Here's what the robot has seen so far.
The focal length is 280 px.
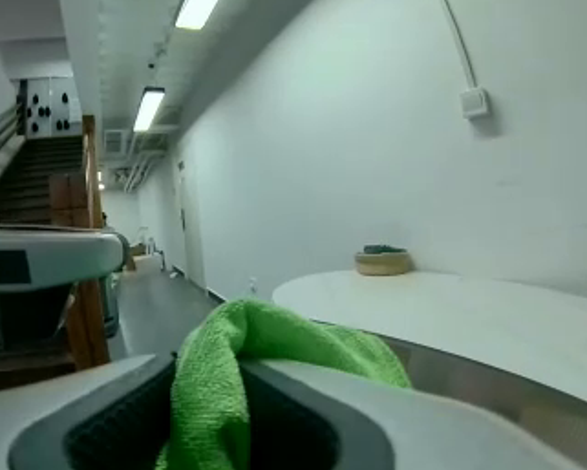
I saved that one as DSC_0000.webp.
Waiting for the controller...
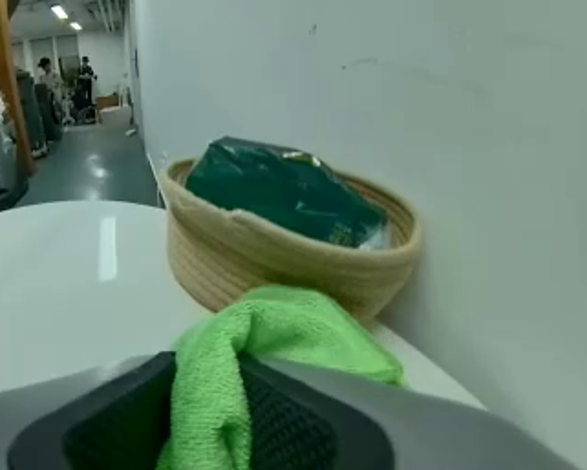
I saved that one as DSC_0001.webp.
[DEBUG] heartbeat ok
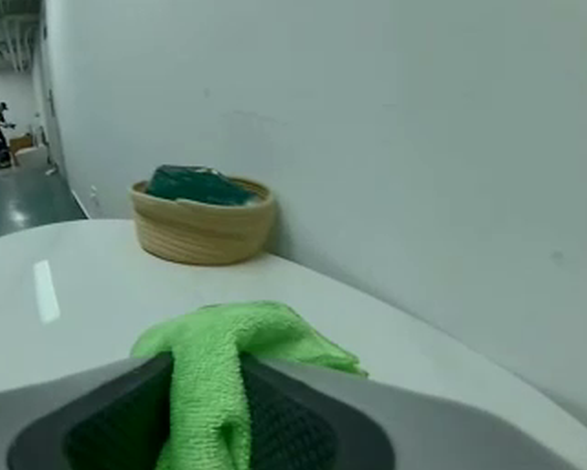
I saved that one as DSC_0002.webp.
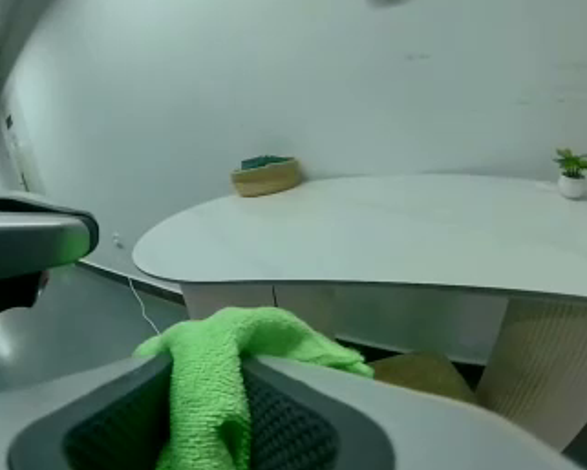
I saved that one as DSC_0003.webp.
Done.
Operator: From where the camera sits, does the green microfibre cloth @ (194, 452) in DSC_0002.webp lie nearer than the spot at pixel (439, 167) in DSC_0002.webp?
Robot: yes
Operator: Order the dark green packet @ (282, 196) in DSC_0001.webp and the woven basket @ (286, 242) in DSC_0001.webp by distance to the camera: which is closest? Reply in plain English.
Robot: That's the woven basket.
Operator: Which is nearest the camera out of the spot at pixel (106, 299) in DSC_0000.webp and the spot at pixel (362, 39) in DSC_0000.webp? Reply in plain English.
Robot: The spot at pixel (362, 39) in DSC_0000.webp.
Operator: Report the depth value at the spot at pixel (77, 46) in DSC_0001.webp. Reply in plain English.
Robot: Roughly 280 centimeters.
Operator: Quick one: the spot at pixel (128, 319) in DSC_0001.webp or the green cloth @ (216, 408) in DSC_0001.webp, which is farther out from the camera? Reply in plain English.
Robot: My answer is the spot at pixel (128, 319) in DSC_0001.webp.
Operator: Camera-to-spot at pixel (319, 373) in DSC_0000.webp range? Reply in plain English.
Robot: Roughly 9 centimeters.
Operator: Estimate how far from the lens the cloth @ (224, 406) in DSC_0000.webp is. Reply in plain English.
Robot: Roughly 8 centimeters from the viewpoint.
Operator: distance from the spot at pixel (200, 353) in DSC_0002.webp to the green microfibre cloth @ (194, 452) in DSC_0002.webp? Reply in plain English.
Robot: ~3 centimeters
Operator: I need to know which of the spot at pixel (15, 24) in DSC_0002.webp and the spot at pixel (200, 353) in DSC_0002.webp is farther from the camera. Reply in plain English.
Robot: The spot at pixel (15, 24) in DSC_0002.webp is farther.
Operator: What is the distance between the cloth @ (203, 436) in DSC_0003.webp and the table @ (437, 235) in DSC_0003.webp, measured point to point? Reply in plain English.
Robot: Just about 49 centimeters.
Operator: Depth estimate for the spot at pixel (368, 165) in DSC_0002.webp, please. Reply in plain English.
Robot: Looks like 31 centimeters.
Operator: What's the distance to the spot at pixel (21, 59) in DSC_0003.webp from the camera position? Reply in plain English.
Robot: 138 centimeters or so.
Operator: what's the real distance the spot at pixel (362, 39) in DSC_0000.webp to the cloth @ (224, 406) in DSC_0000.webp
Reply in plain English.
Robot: approx 152 centimeters
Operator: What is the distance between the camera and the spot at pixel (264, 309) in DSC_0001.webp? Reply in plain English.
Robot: About 12 centimeters from the camera.
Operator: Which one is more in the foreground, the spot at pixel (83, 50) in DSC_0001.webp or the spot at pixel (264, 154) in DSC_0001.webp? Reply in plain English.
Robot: It's the spot at pixel (264, 154) in DSC_0001.webp.
